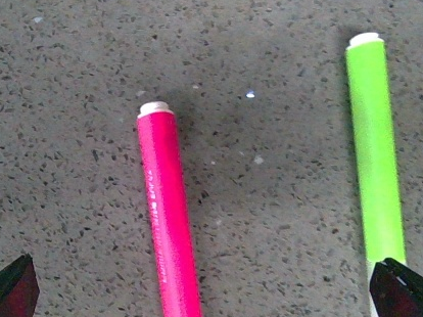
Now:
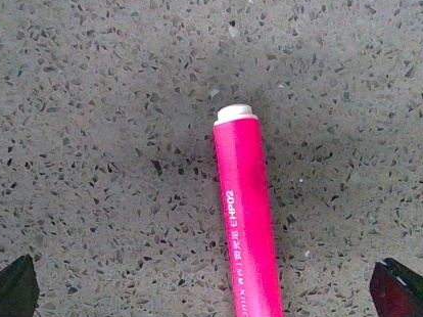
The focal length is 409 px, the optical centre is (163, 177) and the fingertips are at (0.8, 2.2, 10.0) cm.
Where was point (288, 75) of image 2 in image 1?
[201, 77]
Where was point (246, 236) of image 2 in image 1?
[164, 211]
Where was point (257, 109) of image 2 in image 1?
[176, 106]
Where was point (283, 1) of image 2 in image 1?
[196, 18]
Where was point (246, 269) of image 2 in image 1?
[164, 238]
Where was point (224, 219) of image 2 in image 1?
[147, 196]
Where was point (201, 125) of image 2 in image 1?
[130, 119]
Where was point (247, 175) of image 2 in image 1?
[164, 159]
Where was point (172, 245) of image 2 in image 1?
[107, 217]
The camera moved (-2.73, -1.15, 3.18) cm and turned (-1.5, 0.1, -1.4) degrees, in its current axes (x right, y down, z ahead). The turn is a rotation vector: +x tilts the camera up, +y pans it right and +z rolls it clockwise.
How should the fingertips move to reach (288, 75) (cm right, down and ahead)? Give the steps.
In image 1: (201, 77)
Lens distortion: small
Without the rotation = (201, 77) rotated by (1.5, -0.1, 1.4) degrees = (203, 67)
Parallax in x = 203 - 288 = -85 px
Pixels from centre = 203 - 163 = 40 px
Depth = (focal length * move right - pixels from centre * move ahead) / parallax = (409 * (-2.73) - 40 * 3.18) / (-85) = (-1116.57 - 127.2) / (-85) = -1243.77 / (-85) = 14.6 cm
Right of the camera = (x - centre x) * depth / focal length = (288 - 163) * 14.6 / 409 = 4.5 cm
Down from the camera = (y - centre y) * depth / focal length = (75 - 177) * 14.6 / 409 = -3.6 cm
From the fingertips = (right, down, depth) - fingertips = (4.5, -3.6, 14.6) - (0.8, 2.2, 10.0) = (3.7, -5.8, 4.6) cm
Between the fingers? no
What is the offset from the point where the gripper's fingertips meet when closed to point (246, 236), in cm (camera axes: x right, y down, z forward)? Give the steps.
In image 1: (164, 211)
Lens distortion: small
Without the rotation = (164, 211) rotated by (1.5, -0.1, 1.4) degrees = (163, 200)
Parallax in x = 163 - 246 = -83 px
Pixels from centre = 163 - 163 = 0 px
Depth = (focal length * move right - pixels from centre * move ahead) / parallax = (409 * (-2.73) - 0 * 3.18) / (-83) = (-1116.57 - 0) / (-83) = -1116.57 / (-83) = 13.5 cm
Right of the camera = (x - centre x) * depth / focal length = (246 - 163) * 13.5 / 409 = 2.7 cm
Down from the camera = (y - centre y) * depth / focal length = (236 - 177) * 13.5 / 409 = 1.9 cm
From the fingertips = (right, down, depth) - fingertips = (2.7, 1.9, 13.5) - (0.8, 2.2, 10.0) = (1.9, -0.3, 3.5) cm
Between the fingers? no
